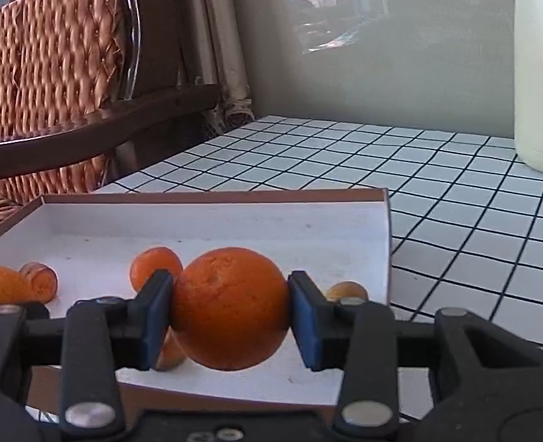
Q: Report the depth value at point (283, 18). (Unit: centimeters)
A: 73.3 cm
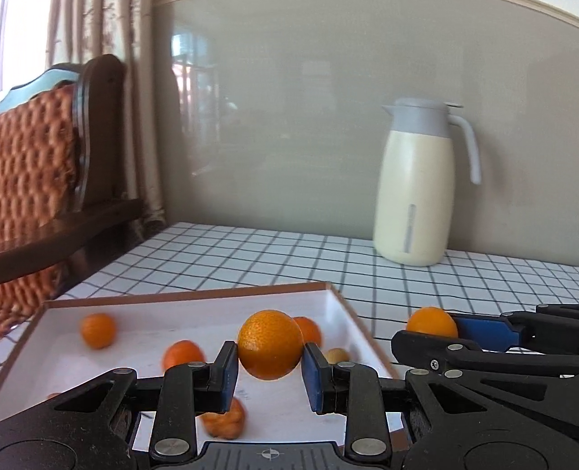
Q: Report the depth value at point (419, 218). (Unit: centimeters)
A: 50.6 cm
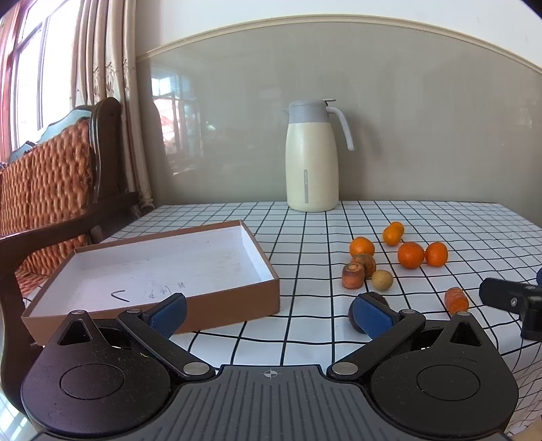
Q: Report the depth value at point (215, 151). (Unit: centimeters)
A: 74.1 cm
